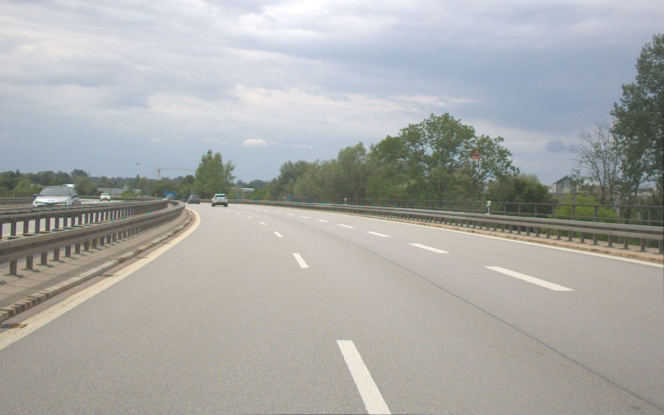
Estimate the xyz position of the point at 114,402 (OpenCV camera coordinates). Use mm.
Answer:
(-1563, 1435, 8589)

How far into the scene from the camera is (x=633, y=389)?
366 inches

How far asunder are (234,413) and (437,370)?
8.68 ft

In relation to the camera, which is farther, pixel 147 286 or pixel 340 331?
pixel 147 286

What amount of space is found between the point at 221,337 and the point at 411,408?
14.6 ft

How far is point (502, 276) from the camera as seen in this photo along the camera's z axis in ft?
70.4

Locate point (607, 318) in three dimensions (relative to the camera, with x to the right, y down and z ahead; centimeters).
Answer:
(341, 140, 1451)

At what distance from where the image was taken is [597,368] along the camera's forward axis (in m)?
10.4

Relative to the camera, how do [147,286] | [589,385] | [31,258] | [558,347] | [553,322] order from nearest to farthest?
[589,385]
[558,347]
[553,322]
[31,258]
[147,286]

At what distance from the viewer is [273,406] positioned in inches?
333

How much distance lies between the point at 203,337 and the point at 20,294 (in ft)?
14.2

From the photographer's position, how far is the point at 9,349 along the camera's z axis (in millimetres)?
11406

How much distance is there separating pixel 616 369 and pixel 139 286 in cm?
1004

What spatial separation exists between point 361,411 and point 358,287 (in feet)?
35.6

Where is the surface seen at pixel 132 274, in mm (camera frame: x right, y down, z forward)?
(-3609, 1282, 21662)

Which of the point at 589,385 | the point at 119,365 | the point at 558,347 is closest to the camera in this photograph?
the point at 589,385

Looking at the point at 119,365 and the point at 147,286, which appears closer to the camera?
the point at 119,365

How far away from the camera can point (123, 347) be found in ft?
38.2

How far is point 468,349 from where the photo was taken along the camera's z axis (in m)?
11.7

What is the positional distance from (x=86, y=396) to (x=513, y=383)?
3401 mm

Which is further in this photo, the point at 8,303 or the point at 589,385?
the point at 8,303

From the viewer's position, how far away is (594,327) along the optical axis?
1358 centimetres

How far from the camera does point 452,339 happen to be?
40.8 feet
